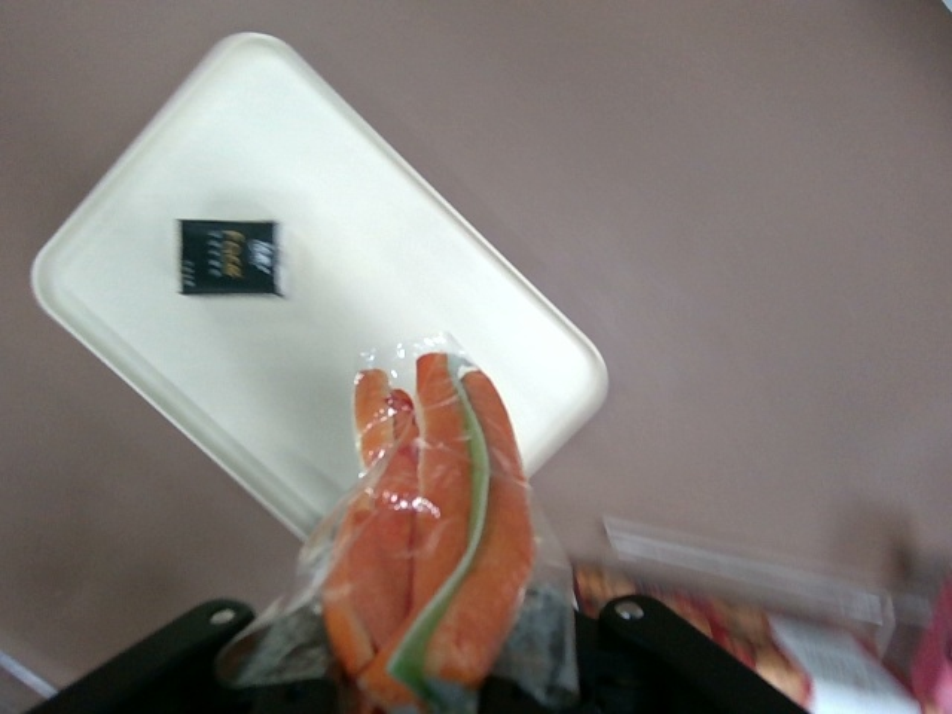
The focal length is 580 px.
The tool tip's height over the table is 298 millimeters.
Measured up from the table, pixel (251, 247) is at 29 millimeters.
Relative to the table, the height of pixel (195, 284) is 30 millimeters.
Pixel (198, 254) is 30 millimeters above the table.
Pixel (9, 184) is 0 millimeters above the table.
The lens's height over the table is 447 millimeters.
